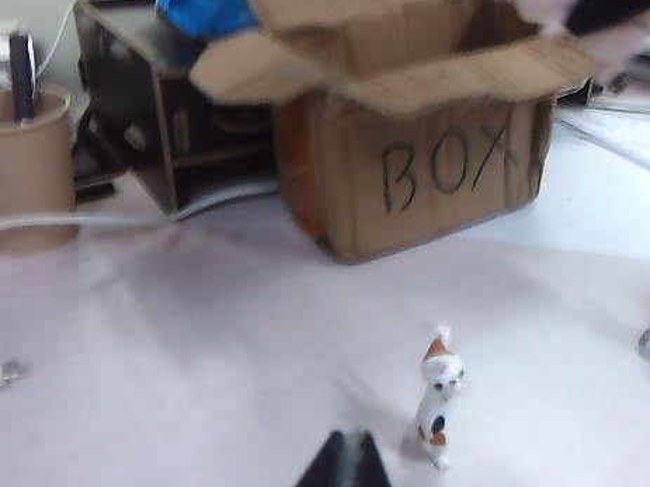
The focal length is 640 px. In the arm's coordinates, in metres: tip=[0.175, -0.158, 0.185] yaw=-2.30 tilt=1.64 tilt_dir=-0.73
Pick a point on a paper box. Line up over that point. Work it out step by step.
Paper box: pixel (409, 84)
Where the gripper would land: below the image
Offset right in the image: about 0.005 m
Offset up in the image: about 0.272 m
Image right, in the arm's axes = (cos(yaw), sin(yaw)) = (cos(-2.30), sin(-2.30)) = (-0.666, -0.746)
Image up, in the arm's axes = (-sin(yaw), cos(yaw)) = (0.746, -0.666)
Move = offset right * image right + offset up * image up = 0.005 * (-0.666, -0.746) + 0.272 * (0.746, -0.666) = (0.200, -0.185) m
Goal = tip + move = (0.175, -0.158) + (0.200, -0.185) = (0.375, -0.343) m
Distance to move = sqrt(0.200^2 + (-0.185)^2) = 0.272 m
Already lined up (within 0.02 m)? 0.272 >= 0.02, so no
